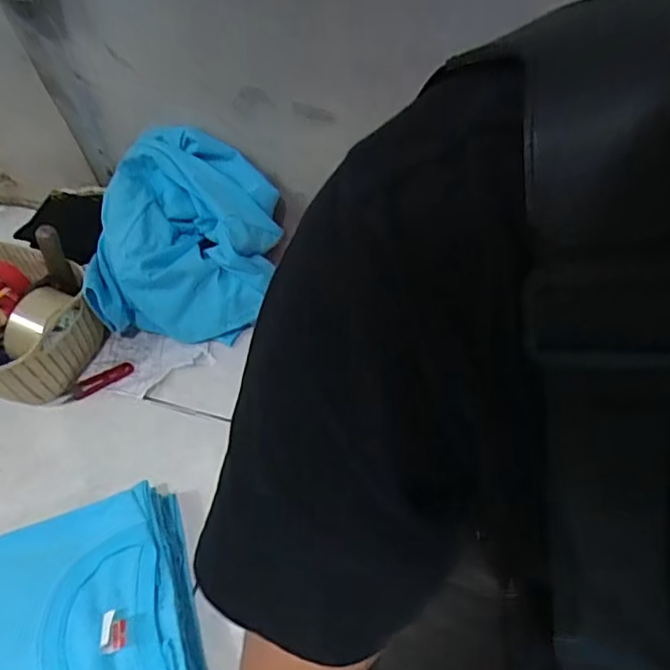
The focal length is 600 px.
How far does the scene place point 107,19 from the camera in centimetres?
68.8

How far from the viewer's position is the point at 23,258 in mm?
819

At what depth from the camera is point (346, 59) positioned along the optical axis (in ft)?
1.933

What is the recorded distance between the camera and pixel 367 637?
296 mm

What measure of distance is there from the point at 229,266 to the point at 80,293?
0.614 ft

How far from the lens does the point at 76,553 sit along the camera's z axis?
23.08 inches

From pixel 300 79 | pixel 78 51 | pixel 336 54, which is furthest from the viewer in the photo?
pixel 78 51

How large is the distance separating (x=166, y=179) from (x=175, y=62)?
14.4cm

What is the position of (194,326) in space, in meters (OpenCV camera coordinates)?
(-0.186, -0.011, 0.789)

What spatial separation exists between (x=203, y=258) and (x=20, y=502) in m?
0.368

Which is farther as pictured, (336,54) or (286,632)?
(336,54)

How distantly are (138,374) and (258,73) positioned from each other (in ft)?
1.317

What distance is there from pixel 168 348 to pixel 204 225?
0.567 feet

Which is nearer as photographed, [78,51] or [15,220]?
[78,51]

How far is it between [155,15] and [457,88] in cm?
55.3

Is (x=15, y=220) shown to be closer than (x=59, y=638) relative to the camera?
No

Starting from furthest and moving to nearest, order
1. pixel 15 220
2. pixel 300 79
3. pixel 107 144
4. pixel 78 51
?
1. pixel 15 220
2. pixel 107 144
3. pixel 78 51
4. pixel 300 79

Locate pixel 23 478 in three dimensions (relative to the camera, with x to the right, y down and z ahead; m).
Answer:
(-0.376, 0.173, 0.718)

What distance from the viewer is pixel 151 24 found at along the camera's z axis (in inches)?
25.78

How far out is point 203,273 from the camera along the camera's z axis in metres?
0.767

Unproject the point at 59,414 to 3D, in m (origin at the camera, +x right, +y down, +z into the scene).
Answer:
(-0.346, 0.099, 0.746)

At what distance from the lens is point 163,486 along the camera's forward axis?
0.688m

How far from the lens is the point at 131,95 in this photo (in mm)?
805
